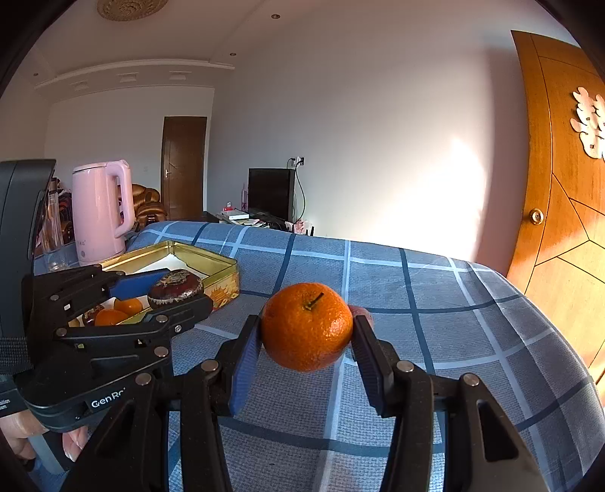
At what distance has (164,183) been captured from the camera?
359.3 cm

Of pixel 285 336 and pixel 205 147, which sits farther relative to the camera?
pixel 205 147

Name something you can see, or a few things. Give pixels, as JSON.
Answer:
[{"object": "tin", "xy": [223, 267]}]

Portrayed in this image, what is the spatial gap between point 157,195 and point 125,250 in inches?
146.67

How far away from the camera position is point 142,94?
2.604m

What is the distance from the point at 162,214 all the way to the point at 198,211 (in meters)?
1.187

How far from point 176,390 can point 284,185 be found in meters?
1.886

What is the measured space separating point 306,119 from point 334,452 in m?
2.074

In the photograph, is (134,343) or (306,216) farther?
(306,216)

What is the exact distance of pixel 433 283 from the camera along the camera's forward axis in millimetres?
346

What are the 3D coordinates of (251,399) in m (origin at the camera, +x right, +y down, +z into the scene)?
(-0.047, 0.120, 0.172)

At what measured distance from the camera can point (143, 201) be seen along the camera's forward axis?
3067 mm

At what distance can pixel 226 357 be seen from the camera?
0.079 m

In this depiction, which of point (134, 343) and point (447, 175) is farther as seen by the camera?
point (447, 175)

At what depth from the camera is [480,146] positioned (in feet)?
2.570

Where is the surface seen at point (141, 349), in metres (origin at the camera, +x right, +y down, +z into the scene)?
(-0.075, 0.041, 0.082)

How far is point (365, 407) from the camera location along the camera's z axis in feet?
0.558

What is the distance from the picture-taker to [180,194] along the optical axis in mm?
3856
